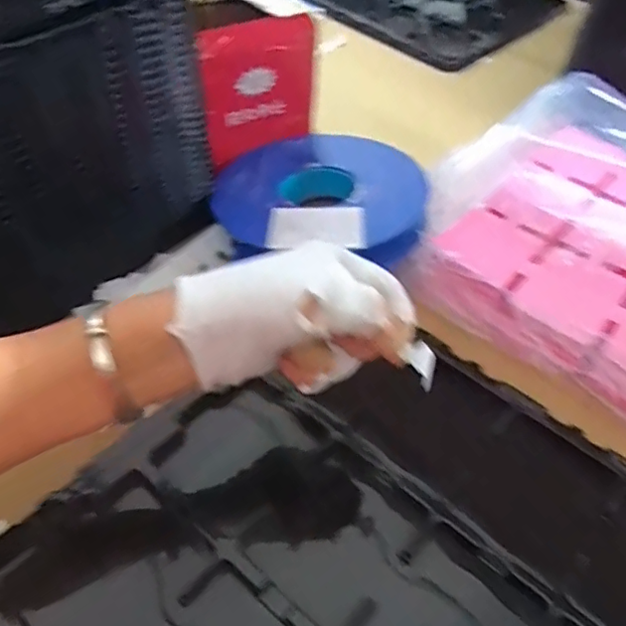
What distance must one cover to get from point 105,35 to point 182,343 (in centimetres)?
23.4

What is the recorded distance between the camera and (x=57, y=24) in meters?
0.37

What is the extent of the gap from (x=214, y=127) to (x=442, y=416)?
1.138 feet

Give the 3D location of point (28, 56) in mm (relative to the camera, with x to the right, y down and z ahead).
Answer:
(-176, -159, 362)

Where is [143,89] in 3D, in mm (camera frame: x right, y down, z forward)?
(-128, -168, 440)

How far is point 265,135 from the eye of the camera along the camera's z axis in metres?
0.61

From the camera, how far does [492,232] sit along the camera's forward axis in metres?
0.54

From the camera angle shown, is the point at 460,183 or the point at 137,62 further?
the point at 460,183

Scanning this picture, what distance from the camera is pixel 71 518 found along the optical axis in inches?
13.95

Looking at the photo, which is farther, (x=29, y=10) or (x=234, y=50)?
(x=234, y=50)

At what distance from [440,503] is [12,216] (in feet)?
1.26

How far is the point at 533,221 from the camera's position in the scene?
549 mm

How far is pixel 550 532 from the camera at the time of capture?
39.2cm

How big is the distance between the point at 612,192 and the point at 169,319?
19.96 inches

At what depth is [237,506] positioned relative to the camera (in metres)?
0.45

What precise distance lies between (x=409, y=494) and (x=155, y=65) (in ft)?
1.17

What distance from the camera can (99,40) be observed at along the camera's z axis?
0.38 meters

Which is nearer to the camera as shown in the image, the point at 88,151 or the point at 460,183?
the point at 88,151

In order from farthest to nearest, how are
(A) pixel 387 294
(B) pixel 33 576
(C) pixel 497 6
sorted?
(C) pixel 497 6, (B) pixel 33 576, (A) pixel 387 294

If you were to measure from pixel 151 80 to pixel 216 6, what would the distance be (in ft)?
0.69

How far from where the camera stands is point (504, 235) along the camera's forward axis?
53.5cm

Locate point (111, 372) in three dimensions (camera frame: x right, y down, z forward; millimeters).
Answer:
(-97, 28, 281)

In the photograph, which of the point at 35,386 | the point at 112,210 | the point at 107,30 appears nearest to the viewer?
the point at 35,386
